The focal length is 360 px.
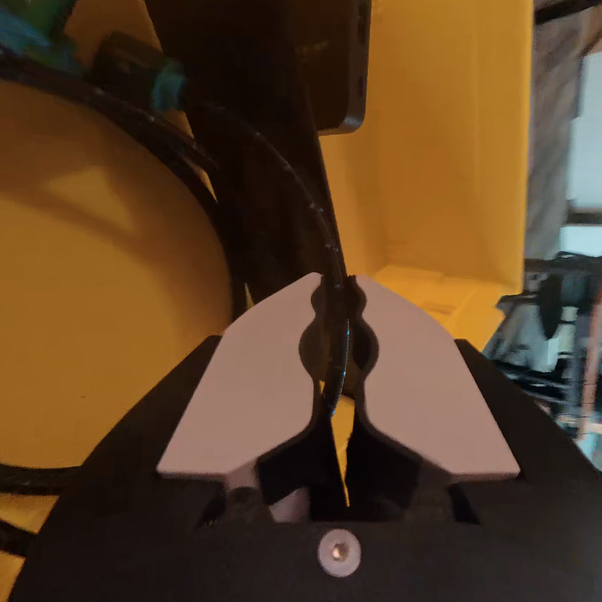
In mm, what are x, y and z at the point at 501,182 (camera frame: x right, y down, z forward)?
(126, -74, 215)

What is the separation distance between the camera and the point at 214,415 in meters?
0.076

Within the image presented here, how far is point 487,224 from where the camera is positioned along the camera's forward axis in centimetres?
23.4

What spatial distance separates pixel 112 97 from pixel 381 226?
0.660 ft

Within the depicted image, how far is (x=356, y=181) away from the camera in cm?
25.0

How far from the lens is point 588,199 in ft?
12.915

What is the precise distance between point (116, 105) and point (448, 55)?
173 millimetres

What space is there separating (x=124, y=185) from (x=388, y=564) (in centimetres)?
16.1

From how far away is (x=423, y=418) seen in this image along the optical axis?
7.2 cm

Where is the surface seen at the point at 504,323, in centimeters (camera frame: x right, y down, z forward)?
(175.7, 19.0, 295.3)

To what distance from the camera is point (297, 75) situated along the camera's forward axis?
4.39 inches

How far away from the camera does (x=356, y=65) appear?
0.146m

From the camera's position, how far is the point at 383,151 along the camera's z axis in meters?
0.252

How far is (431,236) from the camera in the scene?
10.37 inches

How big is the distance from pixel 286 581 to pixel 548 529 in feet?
0.132

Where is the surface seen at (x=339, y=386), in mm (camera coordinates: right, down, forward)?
(15, 32, 135)

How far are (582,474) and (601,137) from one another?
16.384ft

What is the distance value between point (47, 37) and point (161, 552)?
121 millimetres
